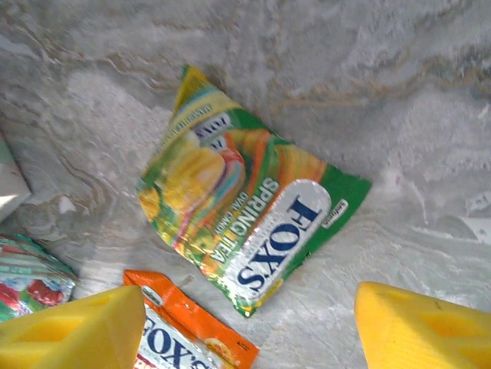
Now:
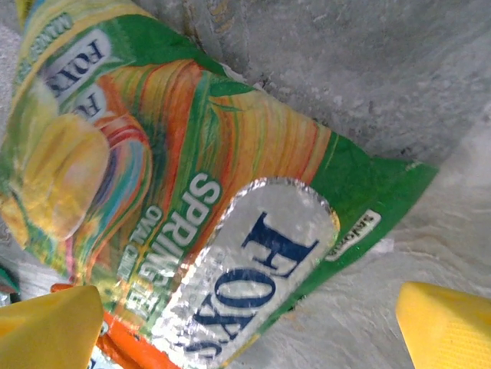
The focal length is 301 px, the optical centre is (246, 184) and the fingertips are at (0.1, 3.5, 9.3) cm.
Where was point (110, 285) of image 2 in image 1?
[207, 240]
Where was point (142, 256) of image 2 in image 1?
[234, 217]
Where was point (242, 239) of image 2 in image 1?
[287, 207]
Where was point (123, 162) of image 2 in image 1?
[231, 170]
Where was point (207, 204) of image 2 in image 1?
[271, 191]
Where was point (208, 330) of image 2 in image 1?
[259, 266]
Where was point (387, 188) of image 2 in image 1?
[350, 188]
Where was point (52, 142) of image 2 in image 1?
[192, 160]
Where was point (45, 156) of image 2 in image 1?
[186, 166]
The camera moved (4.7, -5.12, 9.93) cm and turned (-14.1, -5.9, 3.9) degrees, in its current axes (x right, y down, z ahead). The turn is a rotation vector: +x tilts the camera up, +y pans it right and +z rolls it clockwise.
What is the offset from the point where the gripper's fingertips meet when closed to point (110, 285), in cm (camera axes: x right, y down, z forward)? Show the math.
Same point in image 1: (207, 240)
Lens distortion: small
With the camera's turn undone = (207, 240) rotated by (14.1, 5.9, -3.9) degrees = (240, 167)
Disparity in x = 240 − 110 = 130 px
Pixels from centre = 240 − 246 = -6 px
Depth = (focal length × move right − pixels from centre × move ahead) ÷ disparity = (301 × 4.7 − (-6) × 9.93) ÷ 130 = (1414.7 − (-59.58)) ÷ 130 = 1474.28 ÷ 130 = 11.3 cm
Right of the camera = (x − centre x) × depth ÷ focal length = (110 − 246) × 11.3 ÷ 301 = -5.1 cm
Down from the camera = (y − centre y) × depth ÷ focal length = (285 − 184) × 11.3 ÷ 301 = 3.8 cm
From the fingertips = (right, down, depth) − fingertips = (-5.1, 3.8, 11.3) − (0.1, 3.5, 9.3) = (-5.2, 0.3, 2.0) cm
Is that point where the fingertips would close? no
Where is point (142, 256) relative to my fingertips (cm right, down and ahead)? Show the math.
Same point in image 1: (234, 217)
Lens distortion: small
With the camera's turn undone = (234, 217) rotated by (14.1, 5.9, -3.9) degrees = (265, 142)
Disparity in x = 265 − 142 = 123 px
Pixels from centre = 265 − 246 = 19 px
Depth = (focal length × move right − pixels from centre × move ahead) ÷ disparity = (301 × 4.7 − 19 × 9.93) ÷ 123 = (1414.7 − 188.67) ÷ 123 = 1226.03 ÷ 123 = 10.0 cm
Right of the camera = (x − centre x) × depth ÷ focal length = (142 − 246) × 10.0 ÷ 301 = -3.5 cm
Down from the camera = (y − centre y) × depth ÷ focal length = (256 − 184) × 10.0 ÷ 301 = 2.4 cm
From the fingertips = (right, down, depth) − fingertips = (-3.5, 2.4, 10.0) − (0.1, 3.5, 9.3) = (-3.6, -1.1, 0.7) cm
Is that point where the fingertips would close? maybe
